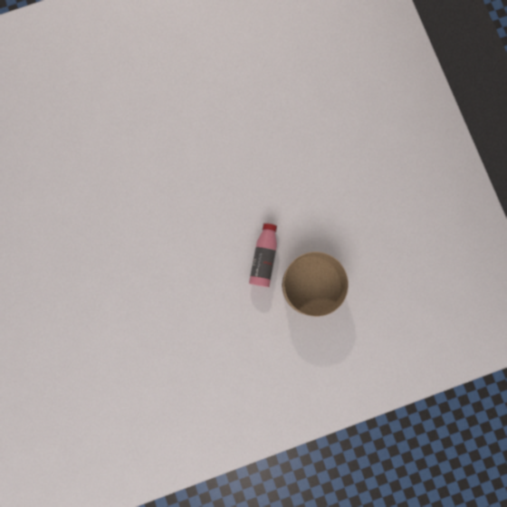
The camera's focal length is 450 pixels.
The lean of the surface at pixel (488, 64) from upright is 0°.
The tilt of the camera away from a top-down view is 7°.
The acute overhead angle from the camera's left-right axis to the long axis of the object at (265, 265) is 79°.
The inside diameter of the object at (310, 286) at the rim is 123 millimetres.
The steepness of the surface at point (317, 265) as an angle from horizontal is 0°.
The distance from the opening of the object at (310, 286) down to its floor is 71 millimetres.
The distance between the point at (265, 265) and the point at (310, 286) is 110 millimetres.
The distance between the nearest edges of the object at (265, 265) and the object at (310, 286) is 23 millimetres.
